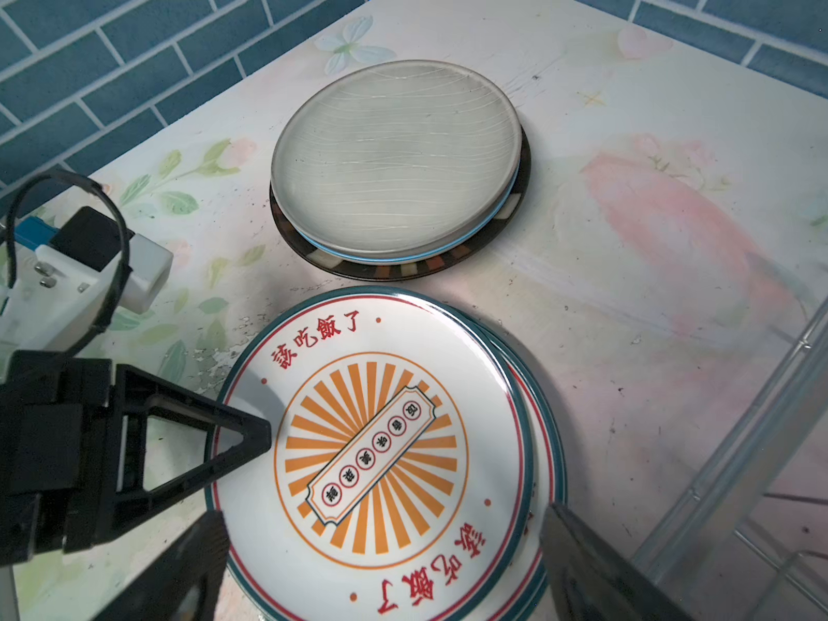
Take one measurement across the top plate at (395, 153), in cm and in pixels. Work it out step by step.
Physical span ~ 20.2 cm
Edges: (291, 221), (506, 97)
Span in pixels = sqrt((506 - 291)**2 + (221 - 97)**2) = 248 px
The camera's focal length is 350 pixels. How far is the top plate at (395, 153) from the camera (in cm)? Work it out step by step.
Distance = focal length * physical span / span in pixels = 350 * 20.2 / 248 = 28.5 cm
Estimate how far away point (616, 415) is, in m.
0.222
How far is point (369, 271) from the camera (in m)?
0.268
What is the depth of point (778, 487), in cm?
19.5
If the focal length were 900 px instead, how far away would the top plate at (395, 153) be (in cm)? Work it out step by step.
Distance = focal length * physical span / span in pixels = 900 * 20.2 / 248 = 73.3 cm
